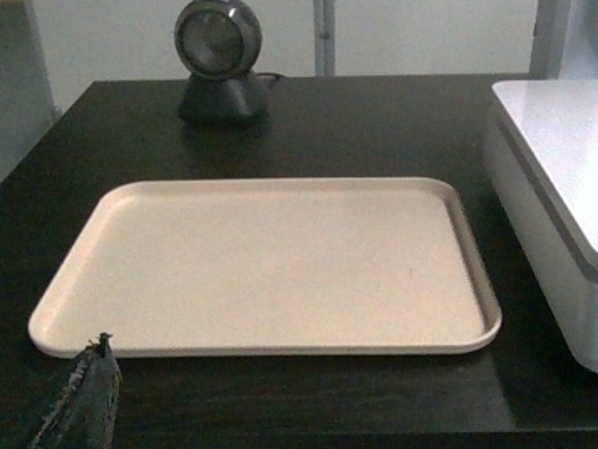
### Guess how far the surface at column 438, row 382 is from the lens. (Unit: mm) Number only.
391

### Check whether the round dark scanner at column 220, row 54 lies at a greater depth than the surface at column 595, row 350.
yes

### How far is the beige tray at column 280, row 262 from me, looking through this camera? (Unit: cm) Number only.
50.3

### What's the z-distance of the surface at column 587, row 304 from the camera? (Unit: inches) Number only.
14.1

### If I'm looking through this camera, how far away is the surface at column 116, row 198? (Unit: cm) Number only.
58.9

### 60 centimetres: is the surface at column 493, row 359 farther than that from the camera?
no

